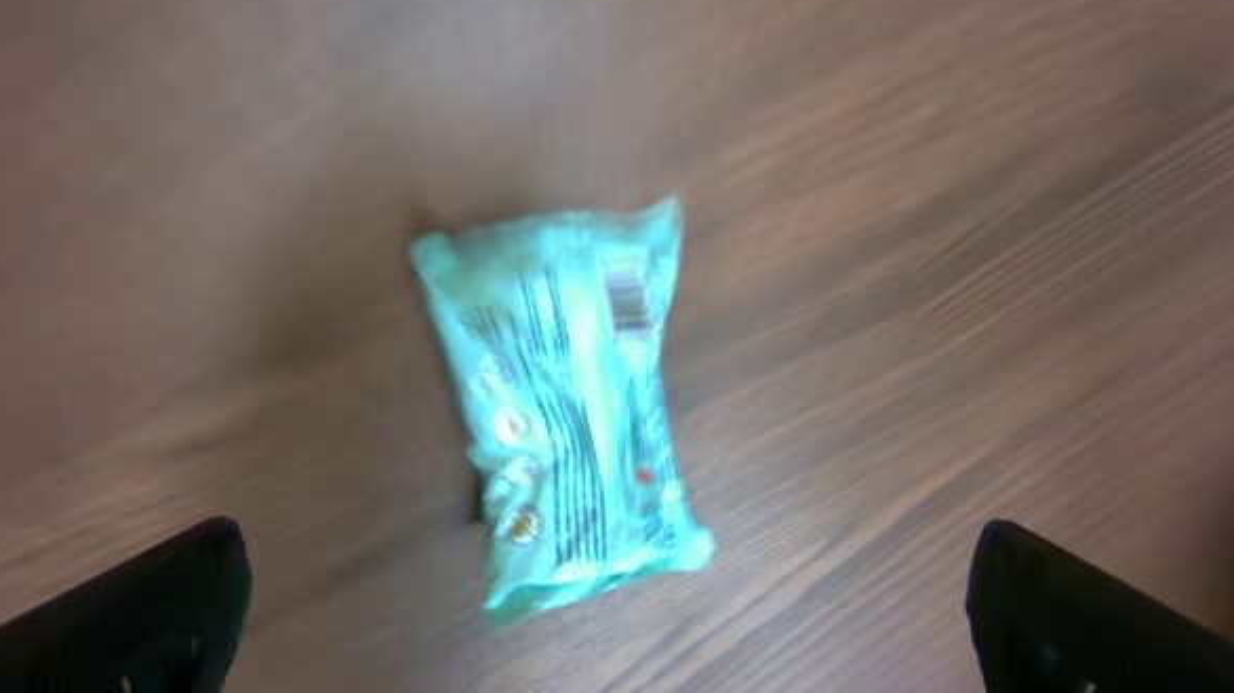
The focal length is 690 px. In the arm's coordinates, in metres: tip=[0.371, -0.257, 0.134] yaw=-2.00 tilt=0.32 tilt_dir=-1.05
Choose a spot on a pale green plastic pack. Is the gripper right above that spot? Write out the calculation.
Pale green plastic pack: at (550, 285)
Where the gripper would land: (522, 354)
Error right in the picture ≈ 0.008 m
Error up in the picture ≈ 0.020 m
Picture right, in the arm's axes = (cos(yaw), sin(yaw)) = (cos(-2.00), sin(-2.00)) = (-0.416, -0.909)
Picture up, in the arm's axes = (-sin(yaw), cos(yaw)) = (0.909, -0.416)
Move = error right × picture right + error up × picture up = 0.008 × (-0.416, -0.909) + 0.020 × (0.909, -0.416) = (0.015, -0.016) m
Target = tip + move = (0.371, -0.257) + (0.015, -0.016) = (0.386, -0.273) m
Distance to move = √(0.015² + (-0.016)²) = 0.022 m
Lined up (within 0.02 m)? 0.022 ≥ 0.02, so no
